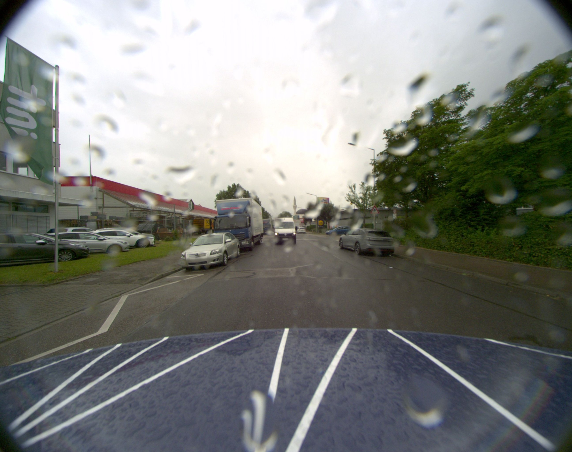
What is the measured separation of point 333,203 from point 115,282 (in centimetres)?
4152

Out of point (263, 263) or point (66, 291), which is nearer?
point (66, 291)

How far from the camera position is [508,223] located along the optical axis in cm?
870

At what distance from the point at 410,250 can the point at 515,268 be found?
5466 mm

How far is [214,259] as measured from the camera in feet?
26.0

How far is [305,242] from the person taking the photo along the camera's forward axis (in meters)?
20.0

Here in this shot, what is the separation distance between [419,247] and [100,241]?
63.6 feet

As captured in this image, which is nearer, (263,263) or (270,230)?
(263,263)

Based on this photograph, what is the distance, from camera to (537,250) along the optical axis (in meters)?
6.75

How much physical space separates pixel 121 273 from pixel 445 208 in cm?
1494

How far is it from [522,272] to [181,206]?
59458 mm

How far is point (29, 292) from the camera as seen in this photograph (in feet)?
18.1

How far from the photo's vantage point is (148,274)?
7.70 m

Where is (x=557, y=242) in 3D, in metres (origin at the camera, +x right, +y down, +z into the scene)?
(8.48, 0.44, 6.29)

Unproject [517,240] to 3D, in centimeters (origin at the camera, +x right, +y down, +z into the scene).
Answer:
(870, 45, 759)

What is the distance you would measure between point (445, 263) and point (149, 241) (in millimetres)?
19100

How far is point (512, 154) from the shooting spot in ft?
28.1

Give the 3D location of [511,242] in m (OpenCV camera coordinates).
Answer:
(8.48, 0.55, 7.59)

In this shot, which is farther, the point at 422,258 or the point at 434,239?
the point at 434,239

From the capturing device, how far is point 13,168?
15.5 meters

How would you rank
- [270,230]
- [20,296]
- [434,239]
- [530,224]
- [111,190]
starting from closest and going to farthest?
1. [20,296]
2. [530,224]
3. [434,239]
4. [111,190]
5. [270,230]

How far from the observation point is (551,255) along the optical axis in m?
6.41

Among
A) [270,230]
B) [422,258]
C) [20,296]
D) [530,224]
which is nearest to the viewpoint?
[20,296]
